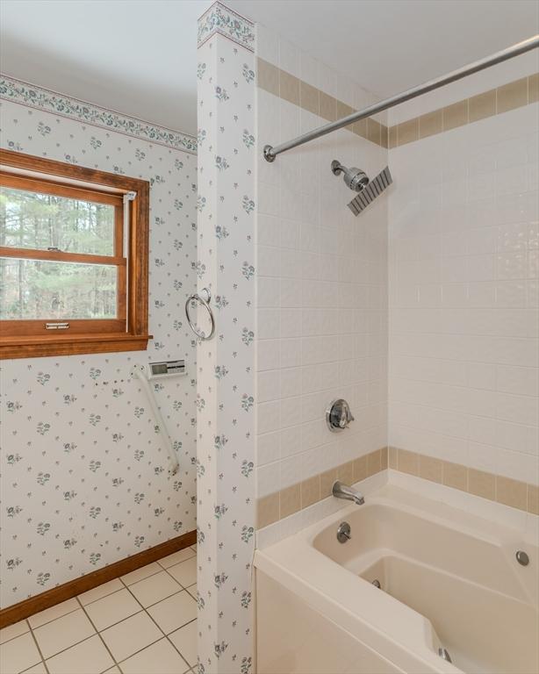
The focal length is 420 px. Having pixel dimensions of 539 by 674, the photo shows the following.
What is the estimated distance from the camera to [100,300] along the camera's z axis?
2.35m

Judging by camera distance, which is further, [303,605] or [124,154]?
[124,154]

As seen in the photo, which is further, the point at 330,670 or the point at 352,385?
the point at 352,385

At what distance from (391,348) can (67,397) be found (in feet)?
5.44

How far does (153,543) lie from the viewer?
2.47 meters

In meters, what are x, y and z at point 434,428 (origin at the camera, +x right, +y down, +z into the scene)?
(0.76, 0.42, 1.92)

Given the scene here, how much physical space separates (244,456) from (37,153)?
1.75 meters

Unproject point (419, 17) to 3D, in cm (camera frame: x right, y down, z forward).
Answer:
(52, -110, 144)

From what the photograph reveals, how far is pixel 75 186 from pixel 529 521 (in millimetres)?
2620

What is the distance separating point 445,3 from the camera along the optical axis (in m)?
1.37

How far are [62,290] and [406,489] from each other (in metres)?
2.01

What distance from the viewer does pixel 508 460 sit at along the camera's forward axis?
1.68 m

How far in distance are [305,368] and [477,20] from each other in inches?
53.9

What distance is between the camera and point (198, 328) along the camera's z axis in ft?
4.68

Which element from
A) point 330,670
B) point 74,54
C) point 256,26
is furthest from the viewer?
point 74,54

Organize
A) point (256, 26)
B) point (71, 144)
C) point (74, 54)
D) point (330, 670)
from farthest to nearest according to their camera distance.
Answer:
1. point (71, 144)
2. point (74, 54)
3. point (256, 26)
4. point (330, 670)

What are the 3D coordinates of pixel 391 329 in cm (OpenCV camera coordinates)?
(61, -4, 207)

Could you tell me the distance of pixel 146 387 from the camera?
2391mm

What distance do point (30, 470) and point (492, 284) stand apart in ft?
7.42

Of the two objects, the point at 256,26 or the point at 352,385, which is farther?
the point at 352,385

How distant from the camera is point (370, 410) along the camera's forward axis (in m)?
1.98

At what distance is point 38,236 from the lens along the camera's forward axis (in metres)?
2.12

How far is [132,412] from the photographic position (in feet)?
7.77
